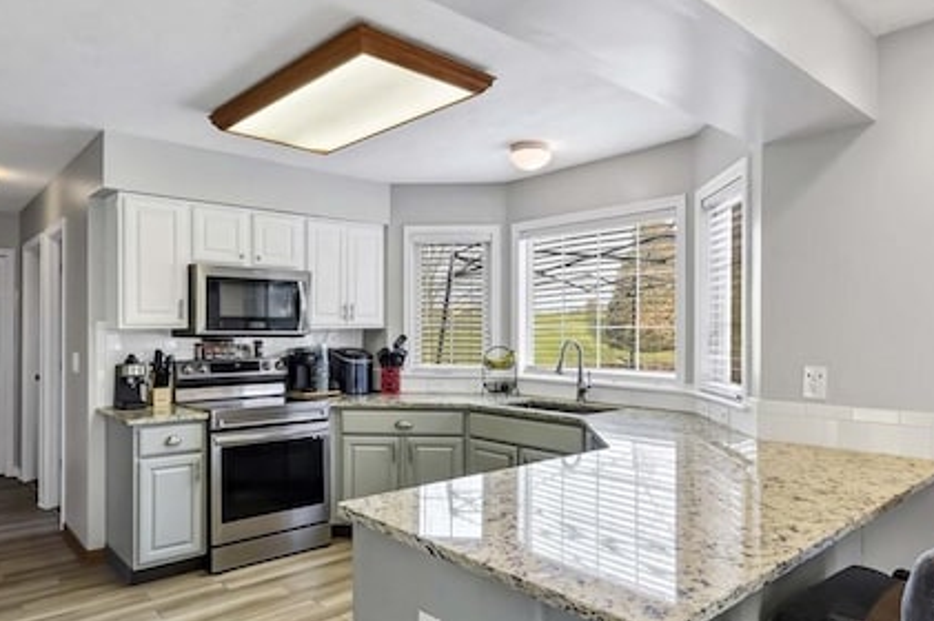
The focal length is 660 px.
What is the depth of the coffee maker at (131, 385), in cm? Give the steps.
Edges: (133, 353), (131, 410)
Actual size ~ 32.1 cm
Apparent size = sqrt((133 - 131)**2 + (410 - 353)**2) = 57 px
Distance from the camera = focal length * actual size / apparent size = 660 * 32.1 / 57 = 371.7 cm
